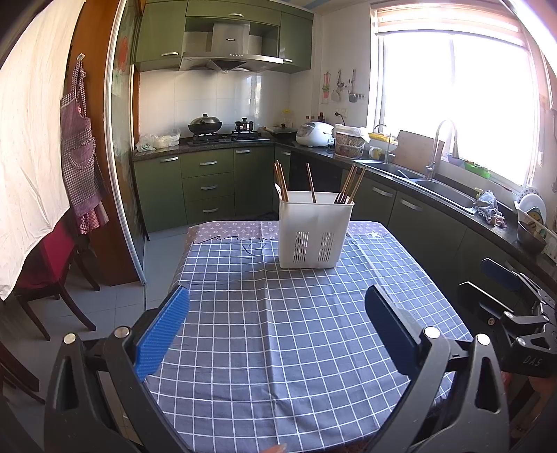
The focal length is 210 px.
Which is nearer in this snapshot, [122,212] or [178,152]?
[122,212]

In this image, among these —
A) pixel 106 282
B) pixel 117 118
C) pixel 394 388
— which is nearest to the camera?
pixel 394 388

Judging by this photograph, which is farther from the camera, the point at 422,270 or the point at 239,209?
the point at 239,209

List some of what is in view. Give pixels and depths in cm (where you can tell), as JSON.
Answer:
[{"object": "chopsticks", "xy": [350, 185]}, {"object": "holder", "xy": [315, 232], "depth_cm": 42.0}]

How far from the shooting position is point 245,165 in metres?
1.881

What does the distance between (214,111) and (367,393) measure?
2.421m

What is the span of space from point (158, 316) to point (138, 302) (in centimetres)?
144.6

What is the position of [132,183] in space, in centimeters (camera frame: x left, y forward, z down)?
(117.7, 144.0, -36.9)

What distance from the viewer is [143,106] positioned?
61.94 inches

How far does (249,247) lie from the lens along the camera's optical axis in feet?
1.748

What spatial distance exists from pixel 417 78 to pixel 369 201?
3.955 ft

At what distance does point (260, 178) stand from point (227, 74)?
124.8 centimetres

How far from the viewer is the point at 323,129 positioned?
1.593 m

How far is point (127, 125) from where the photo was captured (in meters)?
1.287

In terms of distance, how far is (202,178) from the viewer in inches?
68.74

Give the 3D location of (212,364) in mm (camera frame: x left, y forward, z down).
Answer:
(94, 259, 200)

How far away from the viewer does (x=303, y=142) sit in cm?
165.8

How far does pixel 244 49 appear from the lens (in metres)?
1.513
